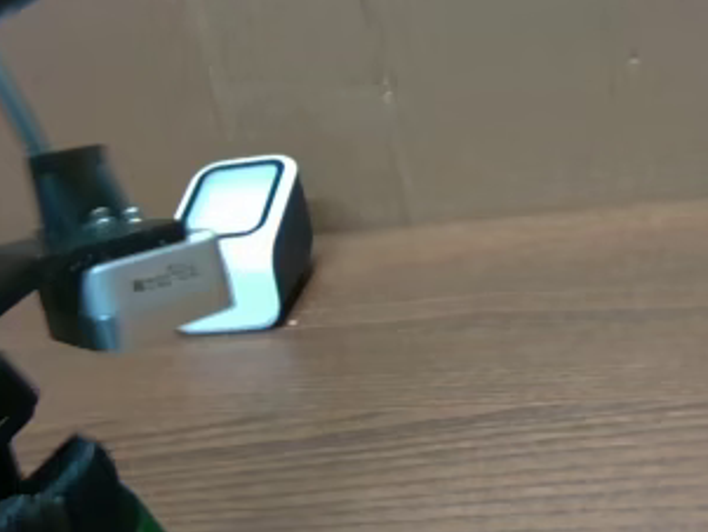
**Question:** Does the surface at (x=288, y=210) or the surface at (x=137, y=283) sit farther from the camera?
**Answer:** The surface at (x=288, y=210)

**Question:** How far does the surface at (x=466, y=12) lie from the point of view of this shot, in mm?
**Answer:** About 567 millimeters

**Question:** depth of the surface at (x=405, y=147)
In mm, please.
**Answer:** About 630 millimeters

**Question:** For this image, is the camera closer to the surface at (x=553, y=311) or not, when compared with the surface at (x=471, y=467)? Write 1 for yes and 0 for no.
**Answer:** 0

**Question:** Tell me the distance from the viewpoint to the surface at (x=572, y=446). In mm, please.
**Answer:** About 365 millimeters

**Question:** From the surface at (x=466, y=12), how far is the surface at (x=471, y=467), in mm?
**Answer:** About 351 millimeters

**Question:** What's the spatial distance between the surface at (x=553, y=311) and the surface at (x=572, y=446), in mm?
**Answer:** About 131 millimeters

